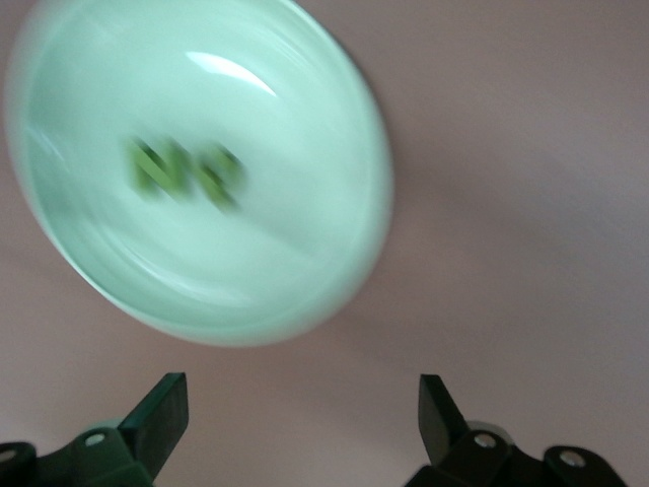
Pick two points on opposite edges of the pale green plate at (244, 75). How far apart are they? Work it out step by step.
Physical span ≈ 20.8 cm
Opposite edges: (17, 172), (390, 172)
Span in pixels = 390 − 17 = 373 px
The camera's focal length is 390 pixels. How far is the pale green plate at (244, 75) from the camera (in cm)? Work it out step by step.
Distance from the camera = focal length × physical span ÷ span in pixels = 390 × 20.8 ÷ 373 = 21.7 cm
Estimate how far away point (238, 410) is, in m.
0.304
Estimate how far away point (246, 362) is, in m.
0.285
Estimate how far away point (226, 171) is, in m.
0.224
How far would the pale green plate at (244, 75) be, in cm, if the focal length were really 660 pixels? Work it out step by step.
Distance from the camera = focal length × physical span ÷ span in pixels = 660 × 20.8 ÷ 373 = 36.8 cm
